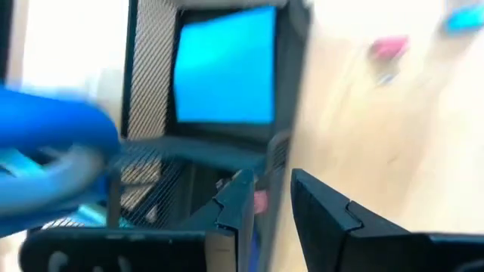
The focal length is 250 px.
Please give the horizontal and the vertical move that line up the jaws with the small blue clip. Answer in m. Answer in JSON. Count right and down as positive.
=> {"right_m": 0.104, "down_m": -0.070}
how far away is the small blue clip from the camera in this shot
Answer in m. Answer in JSON.
=> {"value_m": 0.126}
